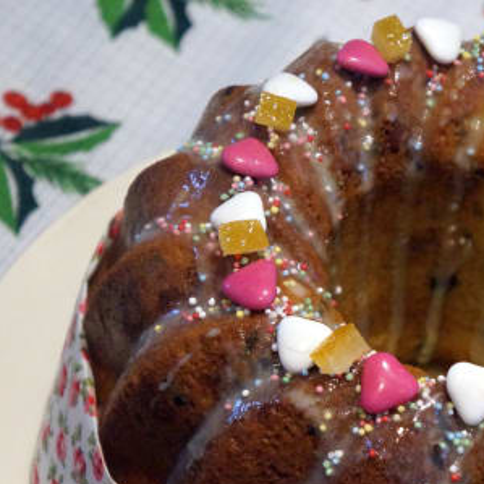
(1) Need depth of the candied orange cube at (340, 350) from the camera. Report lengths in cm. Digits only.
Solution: 69.1
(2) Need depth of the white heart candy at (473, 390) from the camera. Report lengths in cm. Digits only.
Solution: 68.6
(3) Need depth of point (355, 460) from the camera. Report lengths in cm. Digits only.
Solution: 68.6
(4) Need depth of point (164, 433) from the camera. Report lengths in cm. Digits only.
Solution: 71.6
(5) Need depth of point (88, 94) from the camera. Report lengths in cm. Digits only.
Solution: 96.4
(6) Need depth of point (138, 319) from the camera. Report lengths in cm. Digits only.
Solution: 73.0
